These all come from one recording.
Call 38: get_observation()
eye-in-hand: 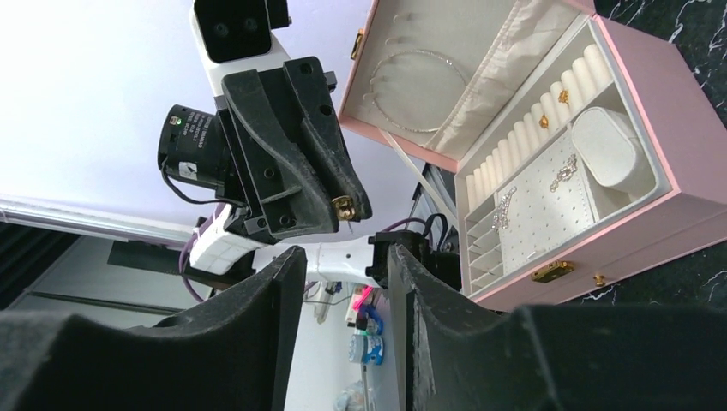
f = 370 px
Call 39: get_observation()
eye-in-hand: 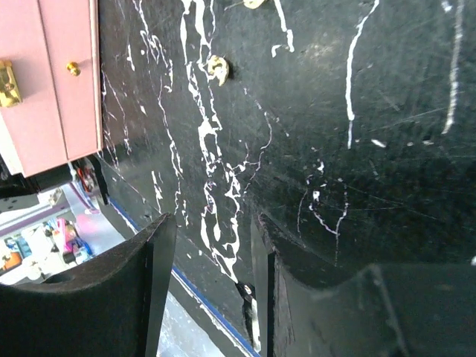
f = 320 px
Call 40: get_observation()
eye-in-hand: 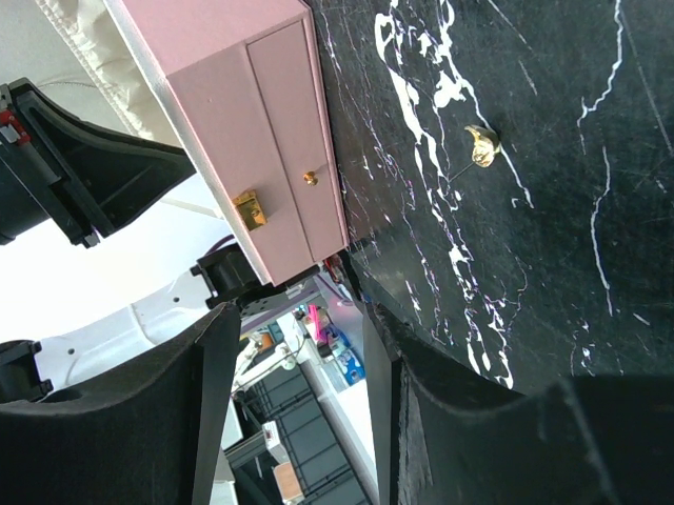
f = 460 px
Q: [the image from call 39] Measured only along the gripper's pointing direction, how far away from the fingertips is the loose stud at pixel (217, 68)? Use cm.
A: 4.5 cm ahead.
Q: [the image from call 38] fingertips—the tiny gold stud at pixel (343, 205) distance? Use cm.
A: Around 3.0 cm, I'd say.
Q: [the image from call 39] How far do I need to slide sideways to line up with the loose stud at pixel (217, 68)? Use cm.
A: I'd say 0.4 cm to the right.
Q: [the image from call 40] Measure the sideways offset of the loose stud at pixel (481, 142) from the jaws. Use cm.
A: Should be 5.8 cm to the right.
